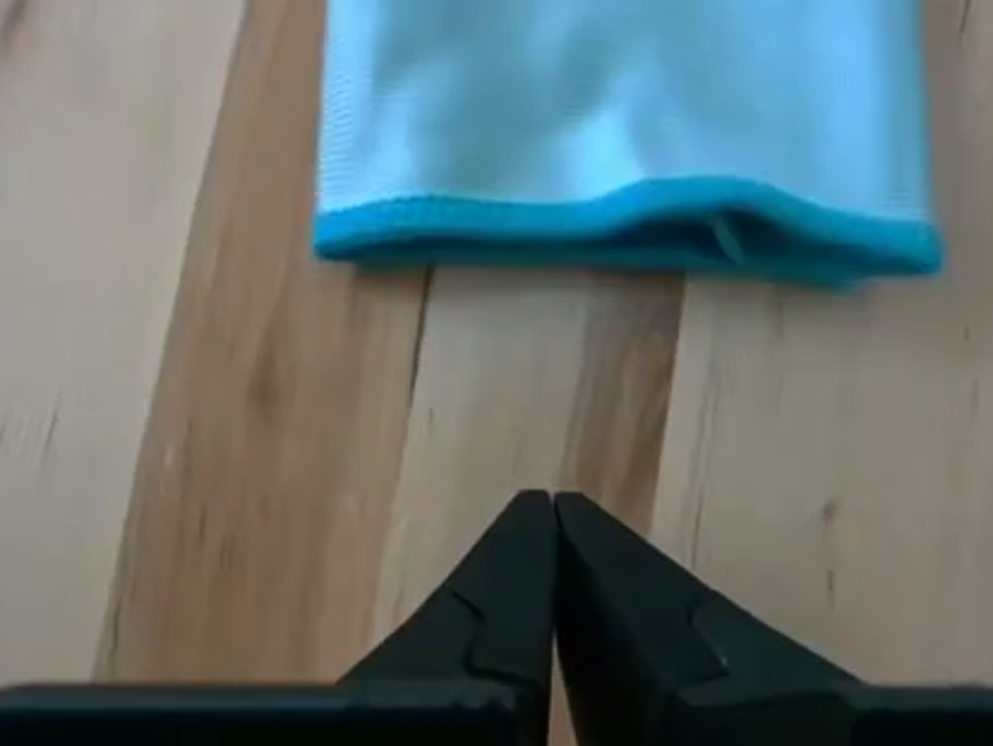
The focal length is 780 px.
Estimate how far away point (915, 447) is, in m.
0.135
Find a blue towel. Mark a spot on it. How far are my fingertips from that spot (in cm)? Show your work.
Where the fingertips would meet: pixel (564, 531), depth ≈ 11.0 cm
Blue towel: pixel (600, 111), depth ≈ 13.0 cm
Ahead = object depth - fingertip depth = 13.0 - 11.0 = 2.0 cm
Right of the fingertips ≈ 0.8 cm
Down from the fingertips ≈ -6.7 cm
Straight-line distance = √(ahead² + right² + down²) = √(2.0² + 0.8² + (-6.7)²) = 7.0 cm
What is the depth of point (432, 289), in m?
0.135
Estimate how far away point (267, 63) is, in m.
0.138
